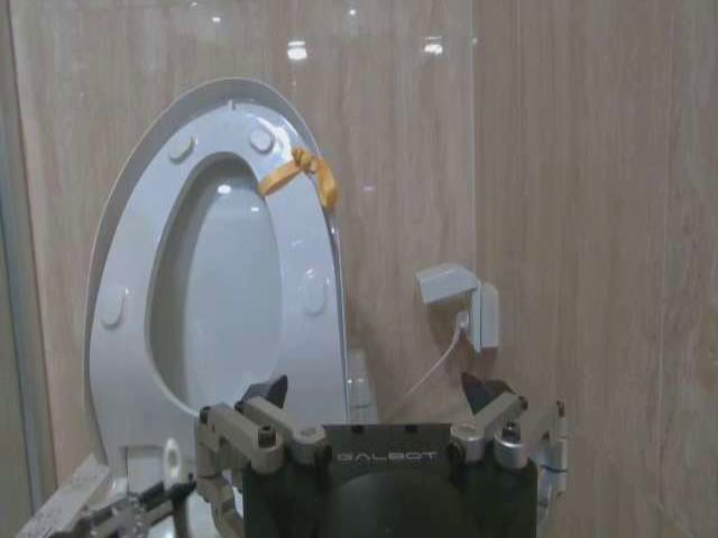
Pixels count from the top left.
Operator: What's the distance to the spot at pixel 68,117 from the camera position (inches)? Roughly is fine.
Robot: The spot at pixel 68,117 sits about 33in away.
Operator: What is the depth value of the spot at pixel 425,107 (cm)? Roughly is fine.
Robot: Maybe 80cm.
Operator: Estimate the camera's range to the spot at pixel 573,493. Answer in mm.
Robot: It's 439mm away.
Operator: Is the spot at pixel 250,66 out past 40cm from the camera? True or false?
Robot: true
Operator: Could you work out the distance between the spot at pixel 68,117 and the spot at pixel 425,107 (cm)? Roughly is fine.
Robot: Approximately 81cm.
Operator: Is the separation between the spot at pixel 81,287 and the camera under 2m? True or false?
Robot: true
